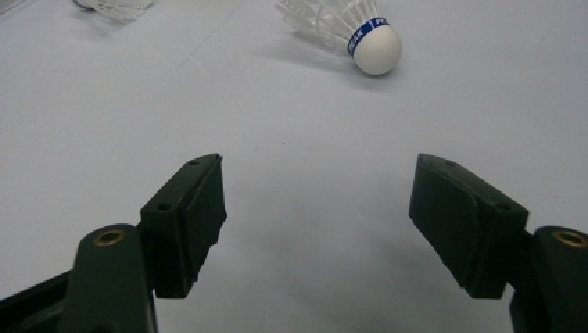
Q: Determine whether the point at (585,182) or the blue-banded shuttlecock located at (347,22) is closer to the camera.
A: point at (585,182)
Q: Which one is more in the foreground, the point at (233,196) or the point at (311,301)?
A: point at (311,301)
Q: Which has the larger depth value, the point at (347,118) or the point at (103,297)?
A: point at (347,118)
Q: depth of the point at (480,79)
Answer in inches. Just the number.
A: 6.3
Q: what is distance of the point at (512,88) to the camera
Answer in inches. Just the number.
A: 6.1
